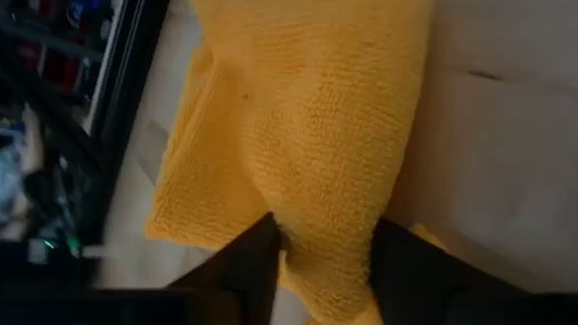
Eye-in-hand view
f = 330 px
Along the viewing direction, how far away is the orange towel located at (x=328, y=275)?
9.5 centimetres.
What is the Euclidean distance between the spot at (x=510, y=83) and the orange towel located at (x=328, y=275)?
7.3 centimetres.
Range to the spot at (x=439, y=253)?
7.2 centimetres.
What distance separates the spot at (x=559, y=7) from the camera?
7.9 centimetres.
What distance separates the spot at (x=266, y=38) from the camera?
11.5 centimetres.
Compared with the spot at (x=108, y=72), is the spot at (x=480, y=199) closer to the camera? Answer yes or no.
Yes.
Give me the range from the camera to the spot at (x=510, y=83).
8.4 centimetres.
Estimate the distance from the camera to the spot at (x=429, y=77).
10.1 centimetres.
